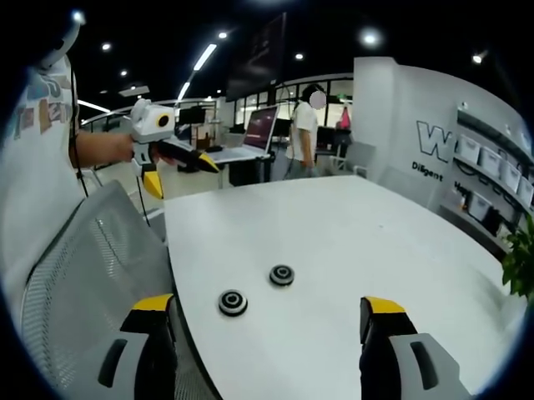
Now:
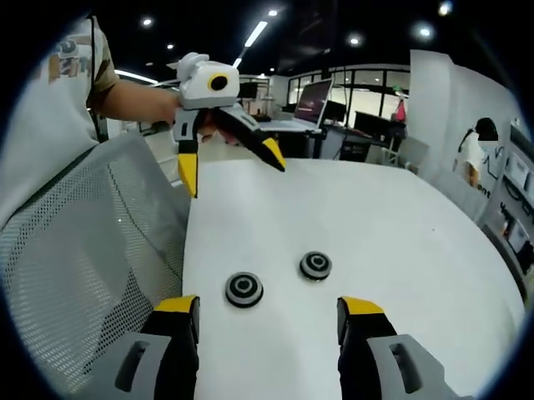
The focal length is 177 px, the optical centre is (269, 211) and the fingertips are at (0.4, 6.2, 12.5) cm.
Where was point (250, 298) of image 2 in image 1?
[239, 308]
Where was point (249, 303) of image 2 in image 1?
[238, 312]
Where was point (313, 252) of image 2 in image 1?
[278, 265]
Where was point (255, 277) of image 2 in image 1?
[239, 292]
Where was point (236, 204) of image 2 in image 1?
[206, 234]
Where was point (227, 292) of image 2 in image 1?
[220, 305]
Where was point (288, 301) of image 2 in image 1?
[266, 305]
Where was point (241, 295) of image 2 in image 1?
[231, 306]
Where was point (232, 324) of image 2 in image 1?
[227, 331]
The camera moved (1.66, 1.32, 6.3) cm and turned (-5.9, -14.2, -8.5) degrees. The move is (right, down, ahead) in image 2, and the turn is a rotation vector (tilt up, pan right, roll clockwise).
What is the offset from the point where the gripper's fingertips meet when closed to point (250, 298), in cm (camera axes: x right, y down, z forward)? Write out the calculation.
In image 1: (239, 308)
Lens distortion: too large to triangulate
Depth by eye: about 17.5 cm
Right of the camera: about -2.0 cm
Down from the camera: about 9.5 cm
Offset = (right, down, depth) - fingertips = (-2.0, 9.5, 17.5) - (0.4, 6.2, 12.5) = (-2.4, 3.3, 5.0) cm
Between the fingers? no
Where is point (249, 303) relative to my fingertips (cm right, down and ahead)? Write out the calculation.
In image 1: (238, 312)
Lens distortion: too large to triangulate
Depth by eye: about 17.4 cm
Right of the camera: about -2.2 cm
Down from the camera: about 10.1 cm
Offset = (right, down, depth) - fingertips = (-2.2, 10.1, 17.4) - (0.4, 6.2, 12.5) = (-2.6, 3.9, 4.9) cm
Between the fingers? no
